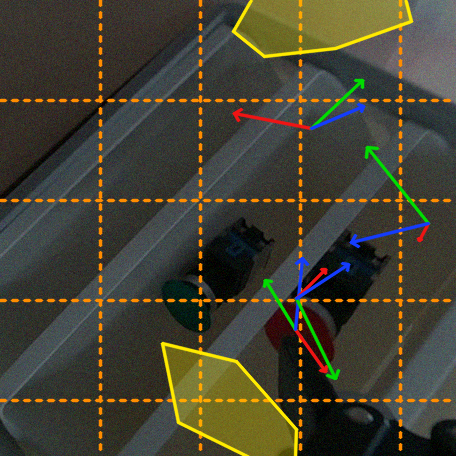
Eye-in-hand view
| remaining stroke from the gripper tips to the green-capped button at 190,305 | 5.2 in |
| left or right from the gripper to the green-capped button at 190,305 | right |
